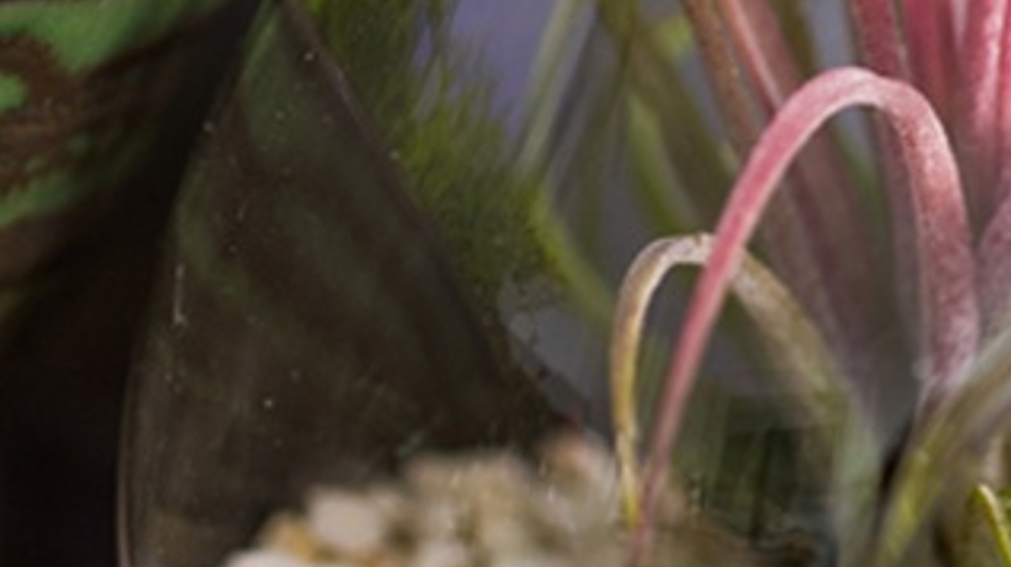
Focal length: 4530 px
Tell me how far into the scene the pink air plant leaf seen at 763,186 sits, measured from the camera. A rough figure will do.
0.28 metres
